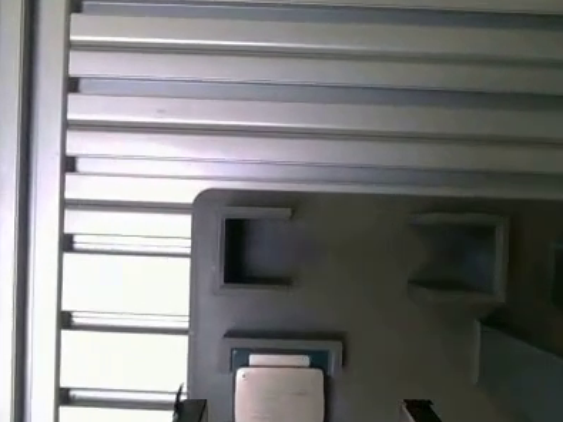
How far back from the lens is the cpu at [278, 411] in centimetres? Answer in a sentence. The distance between the camera and the cpu at [278, 411] comes out to 26.0 cm.
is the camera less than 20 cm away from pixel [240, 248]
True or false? false
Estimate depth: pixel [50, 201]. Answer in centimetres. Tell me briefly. The range from the camera to pixel [50, 201] is 28.1 cm.
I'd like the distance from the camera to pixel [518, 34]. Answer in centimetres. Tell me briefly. From the lens, pixel [518, 34] is about 28.9 cm away.
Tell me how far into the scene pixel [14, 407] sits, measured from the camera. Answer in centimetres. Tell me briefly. Looking through the camera, pixel [14, 407] is about 27.7 cm away.
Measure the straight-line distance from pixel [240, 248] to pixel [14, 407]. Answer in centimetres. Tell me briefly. Between pixel [240, 248] and pixel [14, 407], the distance is 14.2 cm.
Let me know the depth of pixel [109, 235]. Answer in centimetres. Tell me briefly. The scene depth at pixel [109, 235] is 28.3 cm.
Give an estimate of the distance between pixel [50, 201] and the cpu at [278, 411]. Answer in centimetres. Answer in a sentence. The distance from pixel [50, 201] to the cpu at [278, 411] is 15.4 cm.
